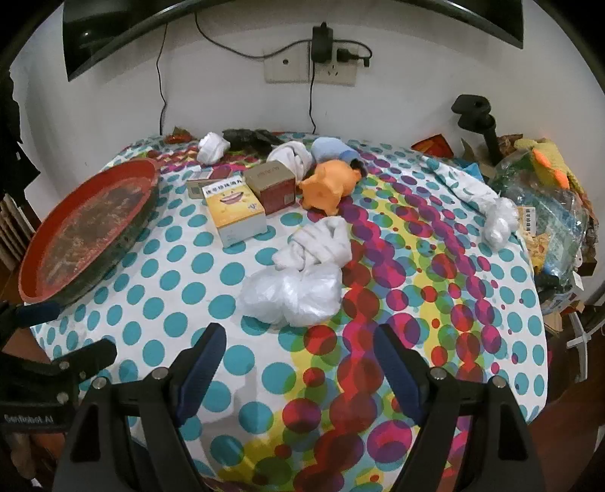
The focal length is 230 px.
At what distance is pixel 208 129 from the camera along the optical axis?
44.1 centimetres

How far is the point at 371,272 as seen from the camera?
0.21 metres

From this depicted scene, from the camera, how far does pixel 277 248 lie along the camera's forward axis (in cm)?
23.0

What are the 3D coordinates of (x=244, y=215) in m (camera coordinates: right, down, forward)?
(-0.053, -0.044, 0.218)

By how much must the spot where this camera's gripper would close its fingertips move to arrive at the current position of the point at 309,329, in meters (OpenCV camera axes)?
(0.008, 0.016, 0.047)

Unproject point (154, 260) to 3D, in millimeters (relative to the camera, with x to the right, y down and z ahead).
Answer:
(-160, -2, 222)

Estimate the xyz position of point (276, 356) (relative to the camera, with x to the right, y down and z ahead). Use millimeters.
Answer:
(-16, 71, 162)

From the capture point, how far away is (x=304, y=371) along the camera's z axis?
15.5 centimetres

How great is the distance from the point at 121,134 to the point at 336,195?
660 mm

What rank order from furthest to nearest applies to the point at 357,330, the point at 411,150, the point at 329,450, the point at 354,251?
the point at 411,150 → the point at 354,251 → the point at 357,330 → the point at 329,450

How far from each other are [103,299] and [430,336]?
33.0 centimetres

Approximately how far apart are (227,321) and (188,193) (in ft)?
0.66

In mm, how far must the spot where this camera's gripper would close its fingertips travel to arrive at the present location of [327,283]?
39

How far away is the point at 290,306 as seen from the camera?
15.3cm

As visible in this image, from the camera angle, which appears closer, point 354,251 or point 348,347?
point 348,347

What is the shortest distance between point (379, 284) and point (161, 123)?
0.59m

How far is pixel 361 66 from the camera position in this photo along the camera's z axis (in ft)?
0.96

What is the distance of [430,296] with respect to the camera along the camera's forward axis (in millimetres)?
190

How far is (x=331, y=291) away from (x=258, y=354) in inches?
2.87

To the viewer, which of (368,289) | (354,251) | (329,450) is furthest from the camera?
(354,251)

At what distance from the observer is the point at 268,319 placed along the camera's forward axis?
0.533 ft

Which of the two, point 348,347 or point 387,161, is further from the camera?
point 387,161

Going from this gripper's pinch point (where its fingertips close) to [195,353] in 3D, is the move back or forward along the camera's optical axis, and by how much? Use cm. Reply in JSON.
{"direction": "back", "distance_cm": 4.8}

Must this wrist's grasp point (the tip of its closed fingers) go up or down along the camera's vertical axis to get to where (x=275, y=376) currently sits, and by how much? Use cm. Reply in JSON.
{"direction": "down", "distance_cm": 4.6}

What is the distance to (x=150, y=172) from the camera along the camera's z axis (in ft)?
1.07

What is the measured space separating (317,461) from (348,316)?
116mm

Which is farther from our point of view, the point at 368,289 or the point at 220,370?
the point at 368,289
